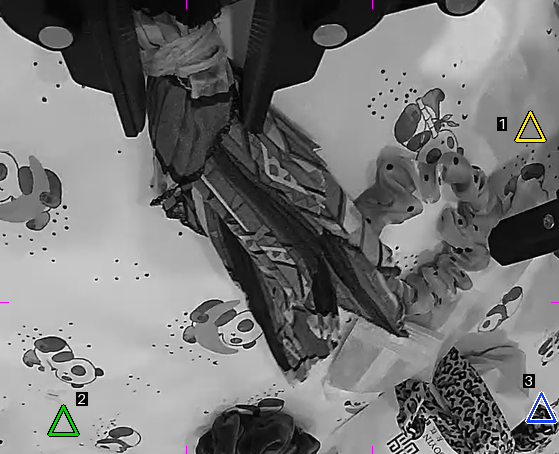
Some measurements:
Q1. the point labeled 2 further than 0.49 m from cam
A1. no

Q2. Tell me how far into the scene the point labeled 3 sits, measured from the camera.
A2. about 0.192 m

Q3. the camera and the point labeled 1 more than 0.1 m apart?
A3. yes

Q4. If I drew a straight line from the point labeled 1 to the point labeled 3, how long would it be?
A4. about 0.142 m

